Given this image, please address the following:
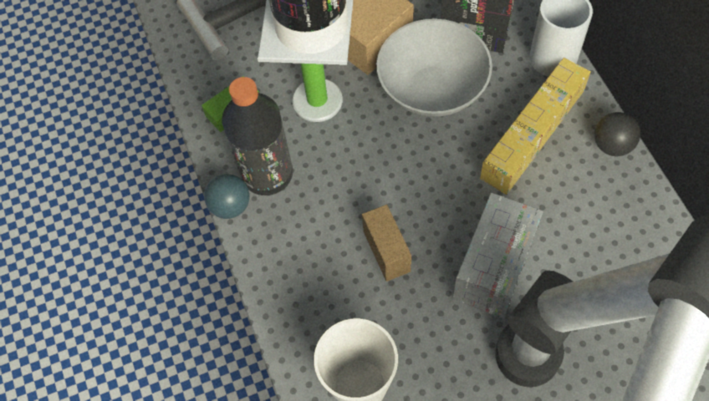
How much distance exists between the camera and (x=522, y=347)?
0.908 metres

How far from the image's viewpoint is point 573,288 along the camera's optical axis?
2.488 feet

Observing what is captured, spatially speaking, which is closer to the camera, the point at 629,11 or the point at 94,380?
the point at 629,11

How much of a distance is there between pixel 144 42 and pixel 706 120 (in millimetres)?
1337

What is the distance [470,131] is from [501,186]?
0.318 feet

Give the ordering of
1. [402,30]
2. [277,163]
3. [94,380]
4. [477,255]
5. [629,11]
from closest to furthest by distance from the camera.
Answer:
[477,255]
[277,163]
[402,30]
[629,11]
[94,380]

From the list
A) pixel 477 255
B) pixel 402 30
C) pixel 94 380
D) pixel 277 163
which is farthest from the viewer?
pixel 94 380

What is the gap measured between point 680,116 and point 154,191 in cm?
110.4

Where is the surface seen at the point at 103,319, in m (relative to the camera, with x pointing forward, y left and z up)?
(1.720, 0.510, -0.242)

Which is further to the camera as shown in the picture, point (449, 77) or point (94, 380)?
point (94, 380)

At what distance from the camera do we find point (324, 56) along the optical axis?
3.255 feet

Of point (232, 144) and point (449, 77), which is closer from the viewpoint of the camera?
point (232, 144)

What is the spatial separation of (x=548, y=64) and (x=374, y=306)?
40.6 centimetres

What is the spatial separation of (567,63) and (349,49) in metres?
0.290

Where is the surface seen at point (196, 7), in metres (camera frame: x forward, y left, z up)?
(1.211, 0.226, 0.276)

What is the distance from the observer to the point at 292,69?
1.185 meters

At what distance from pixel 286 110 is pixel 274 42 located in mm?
164

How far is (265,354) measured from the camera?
1003mm

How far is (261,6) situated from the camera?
4.017 feet

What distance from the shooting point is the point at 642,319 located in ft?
3.287

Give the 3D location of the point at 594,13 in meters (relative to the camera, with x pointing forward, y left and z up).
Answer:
(1.364, -0.385, 0.301)

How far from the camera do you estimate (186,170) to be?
6.124 feet

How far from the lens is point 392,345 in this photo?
88.9 centimetres
